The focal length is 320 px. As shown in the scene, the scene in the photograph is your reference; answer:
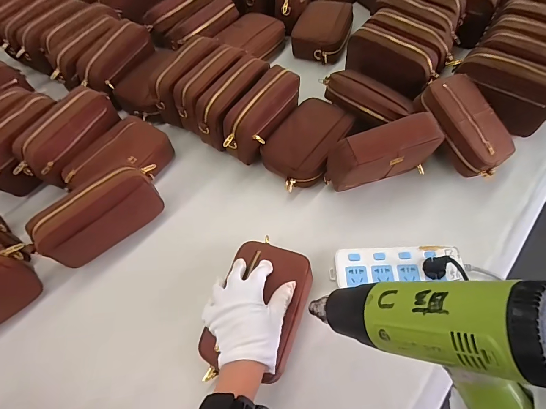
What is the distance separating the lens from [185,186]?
653mm

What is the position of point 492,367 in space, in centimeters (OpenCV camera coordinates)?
(15.2, 11.3, 21.7)

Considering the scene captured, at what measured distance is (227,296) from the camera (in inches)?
17.61

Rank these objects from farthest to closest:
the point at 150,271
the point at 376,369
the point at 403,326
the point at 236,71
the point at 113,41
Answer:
the point at 113,41
the point at 236,71
the point at 150,271
the point at 376,369
the point at 403,326

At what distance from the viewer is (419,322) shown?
0.863 ft

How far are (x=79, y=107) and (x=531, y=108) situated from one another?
0.832 meters

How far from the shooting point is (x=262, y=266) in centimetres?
48.4

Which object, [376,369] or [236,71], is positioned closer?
[376,369]

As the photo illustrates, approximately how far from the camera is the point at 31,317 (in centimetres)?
53.7

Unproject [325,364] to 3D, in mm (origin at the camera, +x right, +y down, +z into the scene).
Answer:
(77, 235, 473)

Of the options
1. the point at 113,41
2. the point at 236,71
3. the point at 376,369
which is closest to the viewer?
the point at 376,369

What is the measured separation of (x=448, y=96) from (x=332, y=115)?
20.7 cm

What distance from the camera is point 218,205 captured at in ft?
2.053

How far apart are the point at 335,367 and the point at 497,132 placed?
0.485 m

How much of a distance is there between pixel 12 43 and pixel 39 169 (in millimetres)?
380

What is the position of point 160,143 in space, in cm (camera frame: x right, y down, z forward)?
(-22.2, -12.2, 64.7)

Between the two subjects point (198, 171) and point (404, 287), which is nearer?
point (404, 287)

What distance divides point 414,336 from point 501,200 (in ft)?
1.432

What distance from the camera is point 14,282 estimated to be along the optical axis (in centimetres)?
52.6

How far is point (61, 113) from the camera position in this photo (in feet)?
1.963

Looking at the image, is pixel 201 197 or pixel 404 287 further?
pixel 201 197

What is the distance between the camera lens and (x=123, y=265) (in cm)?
56.4

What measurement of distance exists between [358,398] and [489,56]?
63.0 centimetres
